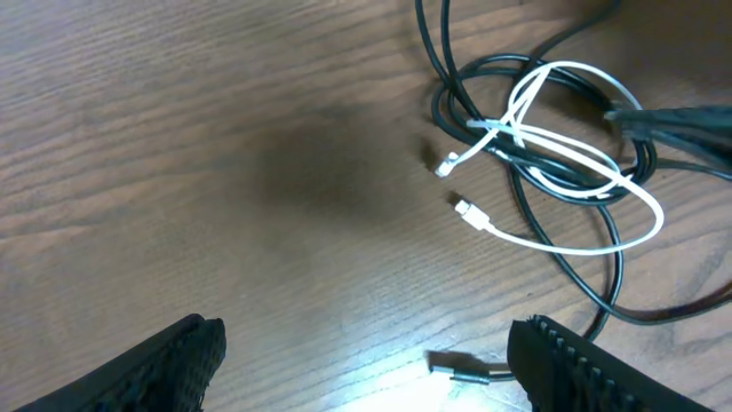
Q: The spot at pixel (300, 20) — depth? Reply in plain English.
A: The spot at pixel (300, 20) sits 10.5 inches from the camera.
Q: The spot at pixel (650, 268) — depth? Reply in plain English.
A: The spot at pixel (650, 268) sits 9.6 inches from the camera.
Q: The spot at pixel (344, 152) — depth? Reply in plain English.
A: The spot at pixel (344, 152) sits 9.9 inches from the camera.
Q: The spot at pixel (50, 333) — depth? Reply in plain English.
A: The spot at pixel (50, 333) sits 9.0 inches from the camera.
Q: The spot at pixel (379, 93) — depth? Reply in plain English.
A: The spot at pixel (379, 93) sits 10.2 inches from the camera.
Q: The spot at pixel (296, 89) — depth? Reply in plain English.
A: The spot at pixel (296, 89) sits 10.2 inches from the camera.
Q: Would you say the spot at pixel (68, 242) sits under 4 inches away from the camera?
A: No
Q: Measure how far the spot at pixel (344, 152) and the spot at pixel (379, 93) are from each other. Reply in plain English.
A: The actual distance between the spot at pixel (344, 152) and the spot at pixel (379, 93) is close to 1.9 inches.
